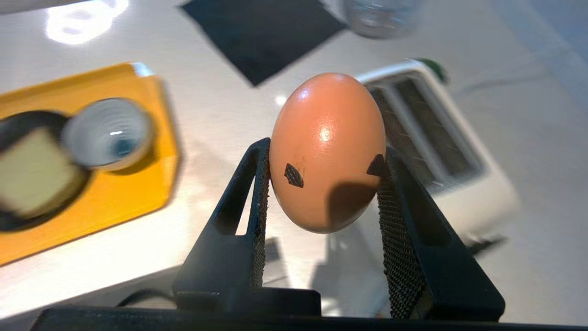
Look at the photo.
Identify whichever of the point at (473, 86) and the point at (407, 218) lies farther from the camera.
the point at (473, 86)

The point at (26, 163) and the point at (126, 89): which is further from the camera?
the point at (126, 89)

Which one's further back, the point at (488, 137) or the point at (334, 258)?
the point at (488, 137)

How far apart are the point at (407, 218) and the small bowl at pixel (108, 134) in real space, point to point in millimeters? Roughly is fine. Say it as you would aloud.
five hundred twelve millimetres

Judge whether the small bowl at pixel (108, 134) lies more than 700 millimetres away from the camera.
no

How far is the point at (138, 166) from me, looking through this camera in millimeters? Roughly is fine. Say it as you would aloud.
four hundred seventy-seven millimetres

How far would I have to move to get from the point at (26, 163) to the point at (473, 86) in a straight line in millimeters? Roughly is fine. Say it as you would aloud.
seven hundred seventy millimetres

